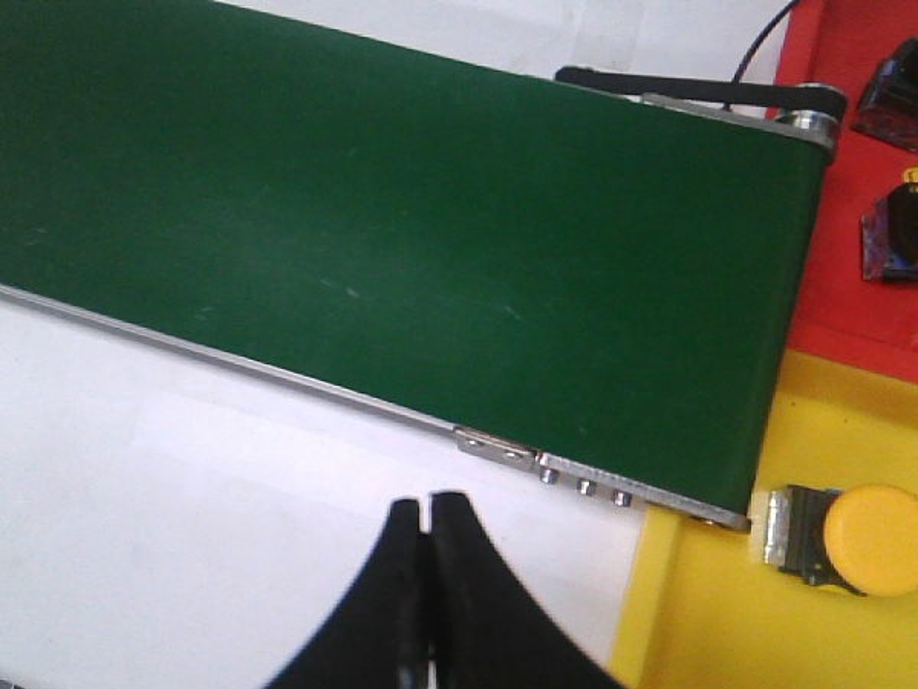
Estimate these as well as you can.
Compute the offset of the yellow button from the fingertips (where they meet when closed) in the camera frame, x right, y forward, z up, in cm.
[14.8, 13.8, -2.6]

